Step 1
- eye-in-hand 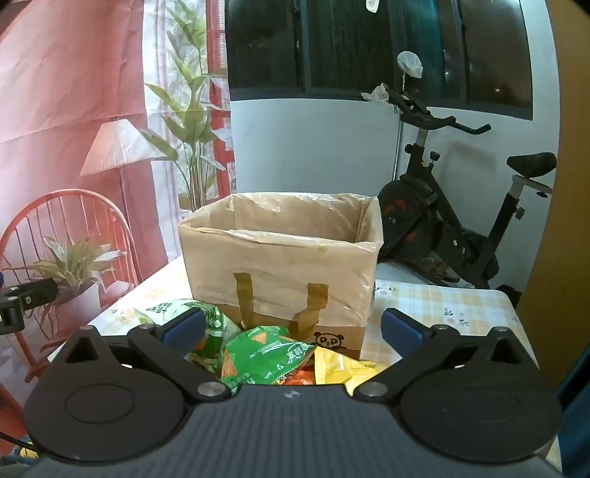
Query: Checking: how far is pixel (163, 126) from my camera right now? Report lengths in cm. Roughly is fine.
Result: 67 centimetres
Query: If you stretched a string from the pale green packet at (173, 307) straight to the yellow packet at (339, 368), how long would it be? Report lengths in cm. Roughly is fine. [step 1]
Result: 25 centimetres
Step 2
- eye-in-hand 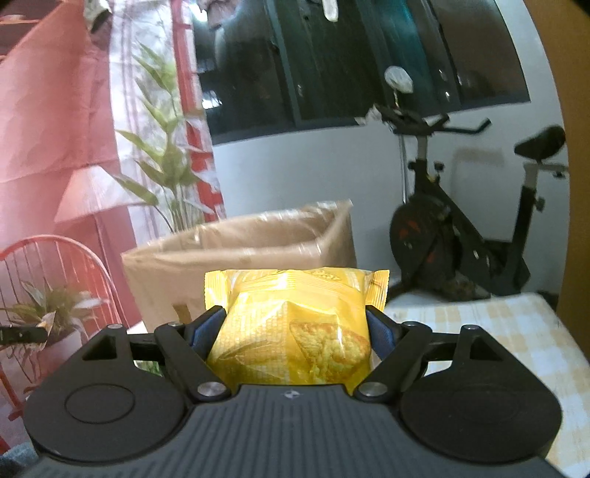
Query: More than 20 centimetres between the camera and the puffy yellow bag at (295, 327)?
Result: nope
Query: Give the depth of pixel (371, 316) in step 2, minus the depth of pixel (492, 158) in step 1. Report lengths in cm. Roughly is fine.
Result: -97 centimetres
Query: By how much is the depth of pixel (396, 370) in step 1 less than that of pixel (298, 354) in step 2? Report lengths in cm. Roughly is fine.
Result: 4 centimetres
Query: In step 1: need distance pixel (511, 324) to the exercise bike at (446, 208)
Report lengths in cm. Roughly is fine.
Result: 86 centimetres
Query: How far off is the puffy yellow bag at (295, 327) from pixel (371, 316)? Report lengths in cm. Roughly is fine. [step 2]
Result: 4 centimetres
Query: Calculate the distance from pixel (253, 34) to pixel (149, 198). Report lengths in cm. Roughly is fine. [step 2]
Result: 128 centimetres
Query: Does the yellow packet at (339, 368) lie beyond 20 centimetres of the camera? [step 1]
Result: yep
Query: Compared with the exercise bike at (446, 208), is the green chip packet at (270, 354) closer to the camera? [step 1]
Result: yep
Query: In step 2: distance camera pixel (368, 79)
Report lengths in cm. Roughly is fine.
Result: 157 centimetres
